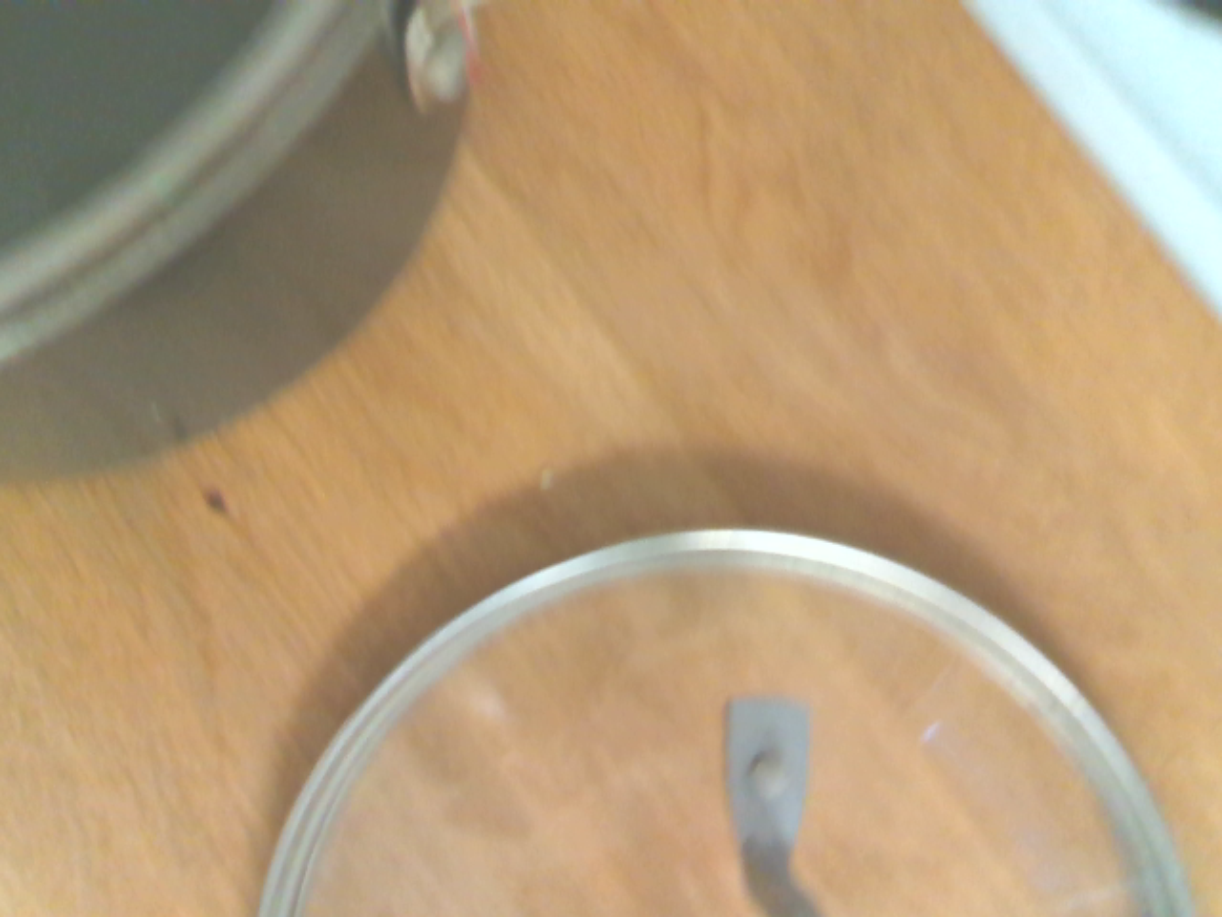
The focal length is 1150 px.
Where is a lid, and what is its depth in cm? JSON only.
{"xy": [697, 721], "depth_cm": 21.2}
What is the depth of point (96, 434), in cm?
21.0
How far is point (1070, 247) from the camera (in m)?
0.230
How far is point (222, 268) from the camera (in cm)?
20.8
